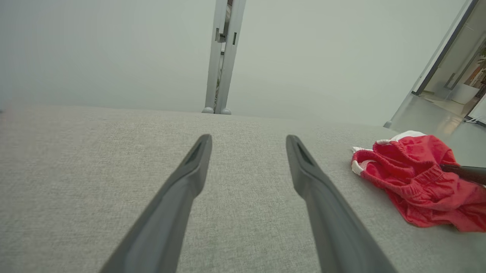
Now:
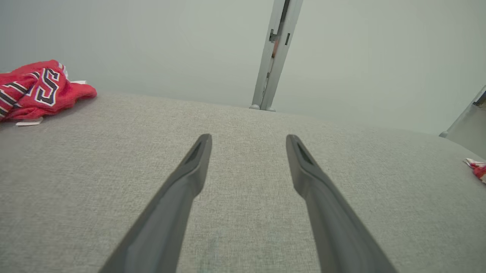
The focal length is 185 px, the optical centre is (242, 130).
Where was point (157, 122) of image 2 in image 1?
[70, 136]
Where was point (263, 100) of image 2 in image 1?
[216, 102]
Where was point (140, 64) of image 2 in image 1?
[70, 68]
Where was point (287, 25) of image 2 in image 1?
[233, 25]
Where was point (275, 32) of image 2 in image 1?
[220, 31]
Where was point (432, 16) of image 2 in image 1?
[368, 15]
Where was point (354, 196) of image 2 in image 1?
[289, 198]
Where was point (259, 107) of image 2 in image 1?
[213, 110]
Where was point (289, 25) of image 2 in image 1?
[234, 24]
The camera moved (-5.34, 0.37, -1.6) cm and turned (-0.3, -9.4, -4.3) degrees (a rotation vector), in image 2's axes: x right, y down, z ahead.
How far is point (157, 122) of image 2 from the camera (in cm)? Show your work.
In image 1: (70, 136)
Lens distortion: too large to triangulate
Depth ≈ 28.1 cm
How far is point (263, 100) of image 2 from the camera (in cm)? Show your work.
In image 1: (216, 102)
Lens distortion: small
Corrected for the turn = (216, 102) rotated by (0.3, 9.4, 4.3) degrees = (249, 101)
Shift in x = 249 − 263 = -14 px
Pixels from centre = 249 − 242 = 7 px
Depth = (focal length × move right − pixels from centre × move ahead) / shift = (185 × (-5.34) − 7 × (-1.6)) / (-14) = (-987.9 − (-11.2)) / (-14) = -976.7 / (-14) = 69.8 cm
